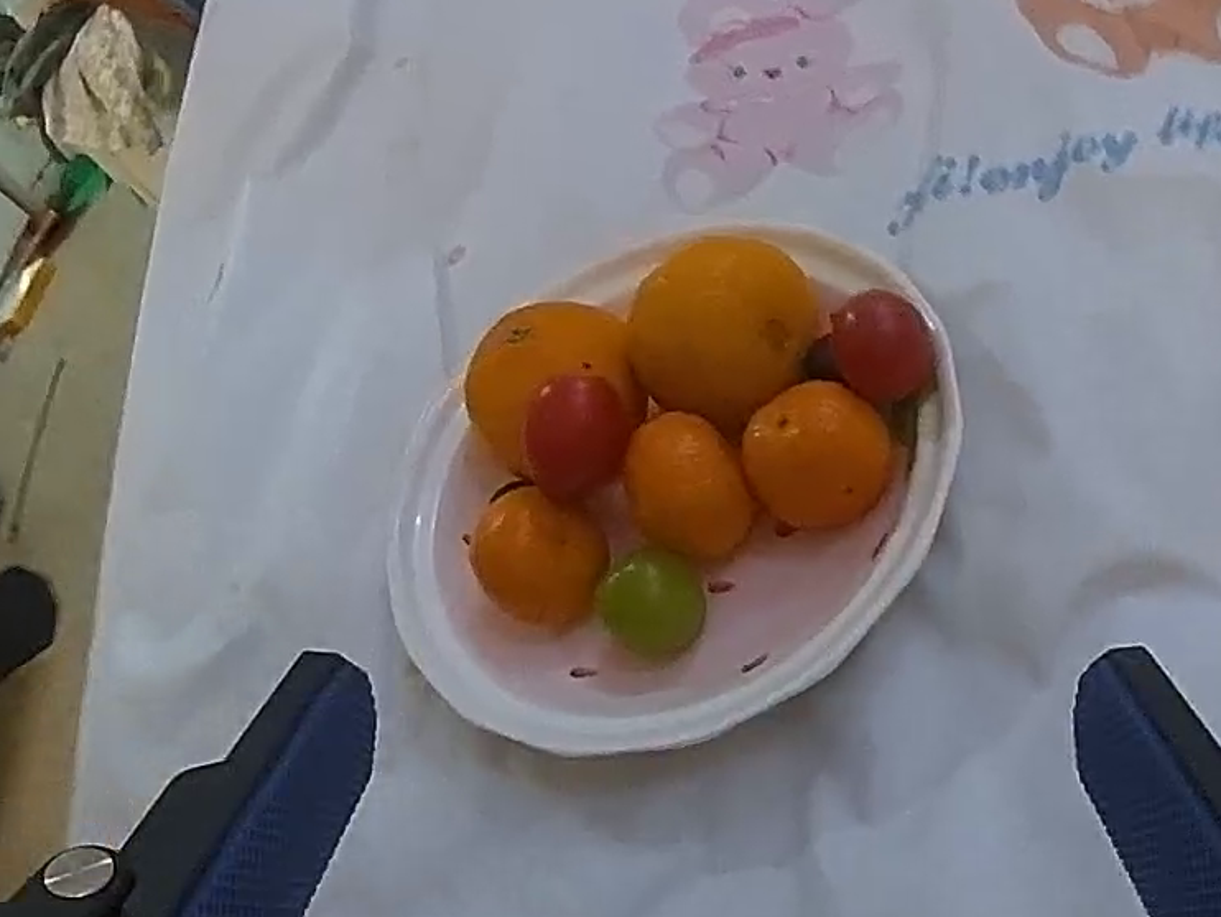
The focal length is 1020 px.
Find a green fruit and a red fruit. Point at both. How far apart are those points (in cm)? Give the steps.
Green fruit: at (649, 600), depth ≈ 28.7 cm
Red fruit: at (576, 420), depth ≈ 30.0 cm
Offset across the image ≈ 5.6 cm
Depth offset = 30.0 - 28.7 = 1.3 cm
Distance = sqrt(offset across the image^2 + depth offset^2) = sqrt(5.6^2 + 1.3^2) = 5.7 cm
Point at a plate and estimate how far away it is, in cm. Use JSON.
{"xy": [795, 606], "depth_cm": 28.8}
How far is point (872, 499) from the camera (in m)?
0.290
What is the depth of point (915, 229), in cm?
34.7
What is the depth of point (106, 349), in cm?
170.7
